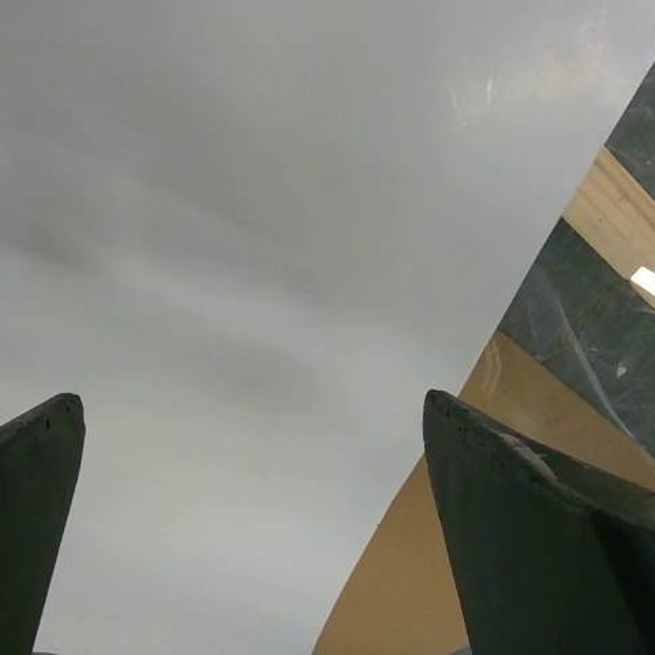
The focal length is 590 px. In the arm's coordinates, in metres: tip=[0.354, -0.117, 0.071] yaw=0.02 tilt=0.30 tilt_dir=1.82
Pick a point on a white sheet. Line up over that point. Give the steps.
White sheet: pixel (190, 210)
Going straight down, the gripper lands at: (263, 286)
Offset right in the image ≈ -0.022 m
Offset up in the image ≈ 0.027 m
Image right, in the arm's axes = (cos(yaw), sin(yaw)) = (cos(0.02), sin(0.02)) = (1.000, 0.020)
Image up, in the arm's axes = (-sin(yaw), cos(yaw)) = (-0.020, 1.000)
Move = offset right * image right + offset up * image up = -0.022 * (1.000, 0.020) + 0.027 * (-0.020, 1.000) = (-0.023, 0.027) m
Goal = tip + move = (0.354, -0.117) + (-0.023, 0.027) = (0.331, -0.090) m
Distance to move = sqrt((-0.023)^2 + 0.027^2) = 0.035 m
Lined up before moving (within 0.02 m)? 0.035 >= 0.02, so no
